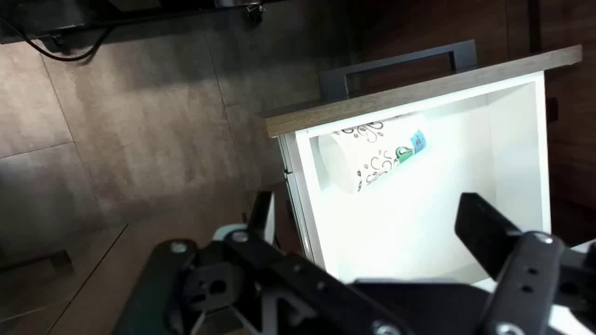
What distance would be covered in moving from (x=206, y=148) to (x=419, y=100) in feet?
2.79

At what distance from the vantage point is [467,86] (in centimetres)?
37.5

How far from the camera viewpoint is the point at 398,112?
1.257 ft

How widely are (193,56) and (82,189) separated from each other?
52.9 centimetres

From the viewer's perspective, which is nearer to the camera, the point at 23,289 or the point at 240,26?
the point at 23,289

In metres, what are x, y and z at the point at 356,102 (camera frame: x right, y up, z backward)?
(0.058, 0.069, -0.350)

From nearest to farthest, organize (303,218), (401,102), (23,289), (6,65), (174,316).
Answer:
(174,316) < (401,102) < (303,218) < (23,289) < (6,65)

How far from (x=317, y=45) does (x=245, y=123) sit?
34.9cm

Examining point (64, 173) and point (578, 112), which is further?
point (64, 173)

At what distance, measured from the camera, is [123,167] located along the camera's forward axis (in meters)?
1.06

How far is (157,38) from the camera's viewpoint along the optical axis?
3.303 ft

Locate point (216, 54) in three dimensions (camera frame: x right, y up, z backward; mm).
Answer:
(-256, 354, -1053)

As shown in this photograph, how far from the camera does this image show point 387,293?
9.1cm

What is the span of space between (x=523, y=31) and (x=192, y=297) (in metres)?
0.59

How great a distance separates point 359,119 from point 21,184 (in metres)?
1.09

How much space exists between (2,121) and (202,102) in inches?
21.41

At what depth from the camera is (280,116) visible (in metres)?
0.34

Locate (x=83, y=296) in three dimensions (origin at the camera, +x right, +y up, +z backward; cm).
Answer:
(-42.4, -25.1, -67.0)

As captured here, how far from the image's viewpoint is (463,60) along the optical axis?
44.4 cm

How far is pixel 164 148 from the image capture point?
42.26 inches

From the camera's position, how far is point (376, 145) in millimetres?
395

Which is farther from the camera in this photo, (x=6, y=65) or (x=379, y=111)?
(x=6, y=65)

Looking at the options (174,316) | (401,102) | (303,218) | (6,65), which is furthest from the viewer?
(6,65)
